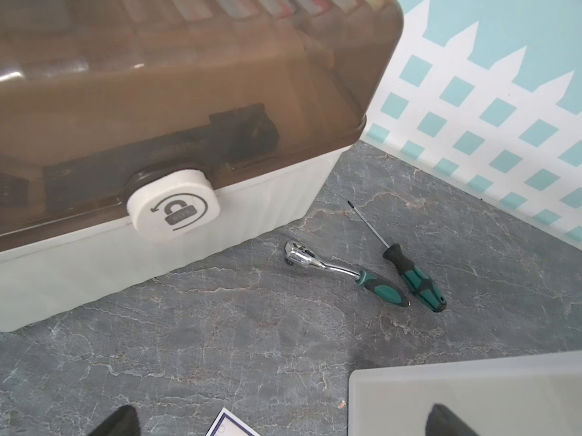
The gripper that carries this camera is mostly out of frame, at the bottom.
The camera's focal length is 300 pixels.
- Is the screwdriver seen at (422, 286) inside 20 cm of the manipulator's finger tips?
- no
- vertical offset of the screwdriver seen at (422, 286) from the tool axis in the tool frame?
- down: 9.6 cm
